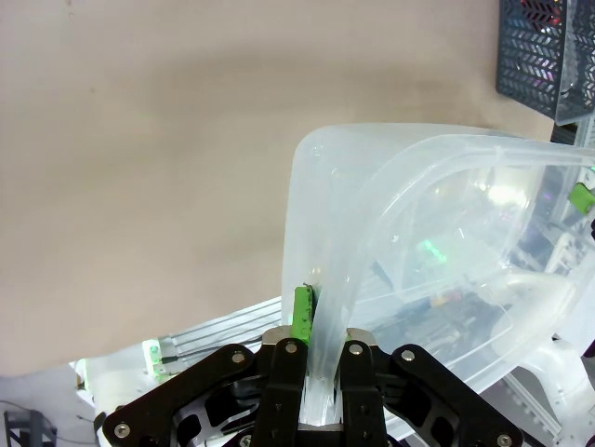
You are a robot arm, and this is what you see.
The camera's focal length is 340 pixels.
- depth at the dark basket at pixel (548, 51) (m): 0.33
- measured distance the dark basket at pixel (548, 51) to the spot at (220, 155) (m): 0.47
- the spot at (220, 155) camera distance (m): 0.34
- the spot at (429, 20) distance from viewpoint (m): 0.35
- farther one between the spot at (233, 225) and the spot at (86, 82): spot at (233, 225)
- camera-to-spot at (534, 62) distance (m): 0.36
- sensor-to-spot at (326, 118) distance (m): 0.37
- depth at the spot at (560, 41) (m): 0.30
